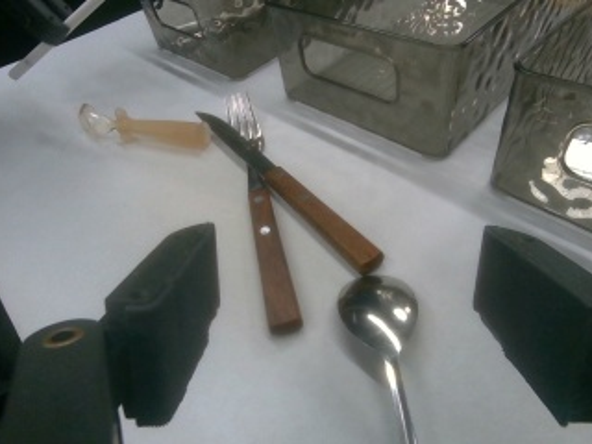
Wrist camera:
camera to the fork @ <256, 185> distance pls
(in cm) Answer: 25.9 cm.
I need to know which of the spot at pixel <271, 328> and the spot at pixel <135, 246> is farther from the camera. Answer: The spot at pixel <135, 246>.
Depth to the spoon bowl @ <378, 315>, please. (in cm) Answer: 18.2 cm.
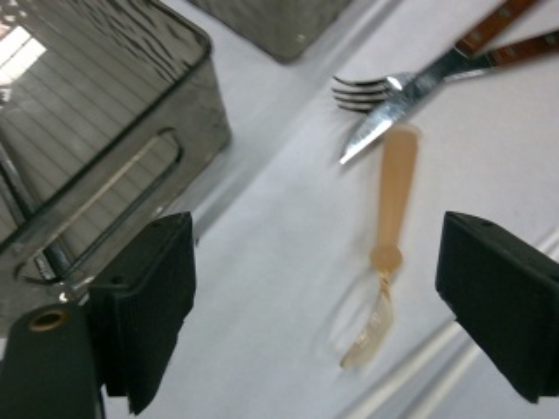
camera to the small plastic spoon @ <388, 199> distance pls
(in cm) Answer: 19.4 cm.
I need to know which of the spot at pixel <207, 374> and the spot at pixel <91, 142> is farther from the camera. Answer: The spot at pixel <91, 142>.
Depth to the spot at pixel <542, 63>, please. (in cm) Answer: 23.1 cm.
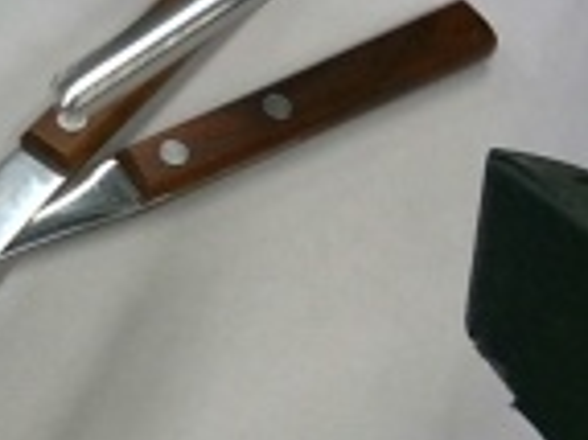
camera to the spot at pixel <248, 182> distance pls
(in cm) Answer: 20.1 cm.
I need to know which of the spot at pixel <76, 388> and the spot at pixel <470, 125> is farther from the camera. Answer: The spot at pixel <470, 125>.
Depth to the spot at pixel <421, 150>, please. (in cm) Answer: 21.7 cm.
